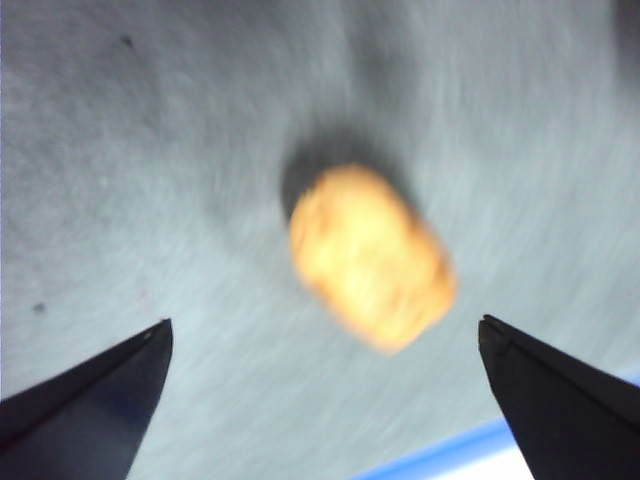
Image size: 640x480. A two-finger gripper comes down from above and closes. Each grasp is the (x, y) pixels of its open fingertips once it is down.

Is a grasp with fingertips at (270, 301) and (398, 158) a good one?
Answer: Yes

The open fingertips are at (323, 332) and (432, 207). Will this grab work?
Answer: Yes

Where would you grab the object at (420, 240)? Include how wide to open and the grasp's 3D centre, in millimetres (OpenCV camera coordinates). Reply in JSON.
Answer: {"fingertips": [[303, 310], [414, 195]], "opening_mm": 77, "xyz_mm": [15, 6, 217]}

